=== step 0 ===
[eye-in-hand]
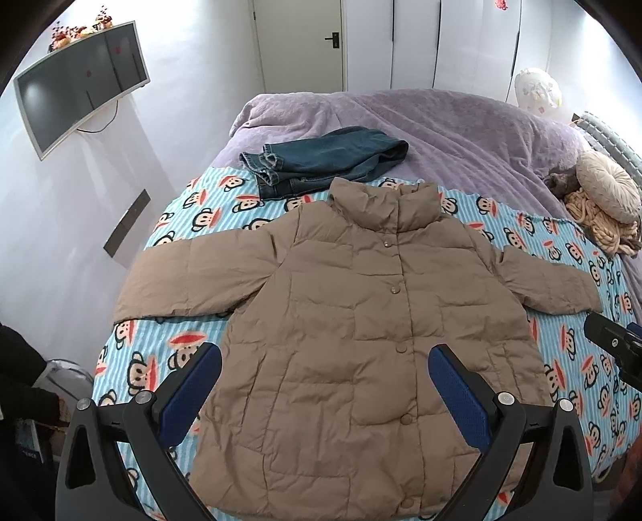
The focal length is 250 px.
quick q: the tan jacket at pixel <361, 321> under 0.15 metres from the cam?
no
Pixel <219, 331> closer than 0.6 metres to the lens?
yes
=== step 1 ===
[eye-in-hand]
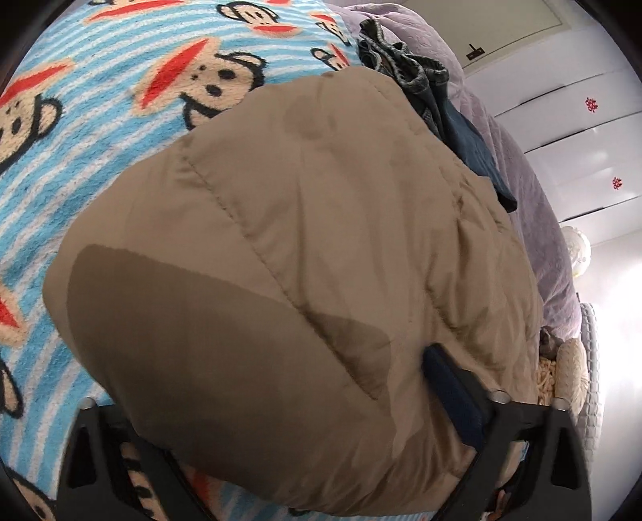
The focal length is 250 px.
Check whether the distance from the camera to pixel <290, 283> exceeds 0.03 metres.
yes
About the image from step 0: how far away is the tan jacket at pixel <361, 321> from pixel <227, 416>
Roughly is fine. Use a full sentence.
The 3D distance between pixel <227, 416> and the tan jacket at pixel <361, 321> comes to 0.18 metres.
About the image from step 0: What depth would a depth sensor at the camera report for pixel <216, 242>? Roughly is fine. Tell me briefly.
The distance between the lens and pixel <216, 242> is 0.35 metres.
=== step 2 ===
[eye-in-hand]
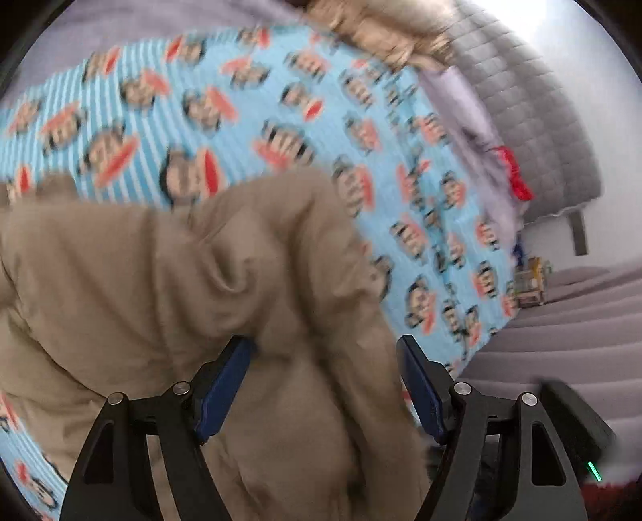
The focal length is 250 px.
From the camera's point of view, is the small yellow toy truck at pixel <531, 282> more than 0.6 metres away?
yes
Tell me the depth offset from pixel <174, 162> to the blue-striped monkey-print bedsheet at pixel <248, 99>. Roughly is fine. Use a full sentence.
The range offset of the blue-striped monkey-print bedsheet at pixel <248, 99> beyond pixel <174, 162> is 0.07 metres.
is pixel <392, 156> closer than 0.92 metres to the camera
yes
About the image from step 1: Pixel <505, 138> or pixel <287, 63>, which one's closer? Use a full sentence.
In the depth comparison of pixel <287, 63> and pixel <505, 138>, the closer one is pixel <287, 63>.
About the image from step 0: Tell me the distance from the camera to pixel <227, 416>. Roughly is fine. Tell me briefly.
Pixel <227, 416> lies at roughly 0.21 metres from the camera.
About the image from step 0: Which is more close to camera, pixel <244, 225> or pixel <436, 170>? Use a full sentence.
In the comparison between pixel <244, 225> and pixel <436, 170>, the closer to the camera is pixel <244, 225>.
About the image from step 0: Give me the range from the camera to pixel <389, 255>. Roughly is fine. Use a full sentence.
The distance from the camera to pixel <389, 255> comes out to 0.32 metres.
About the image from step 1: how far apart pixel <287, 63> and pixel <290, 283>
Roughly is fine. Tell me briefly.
From pixel <287, 63> to pixel <290, 283> it is 0.17 metres.
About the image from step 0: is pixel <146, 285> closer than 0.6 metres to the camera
yes
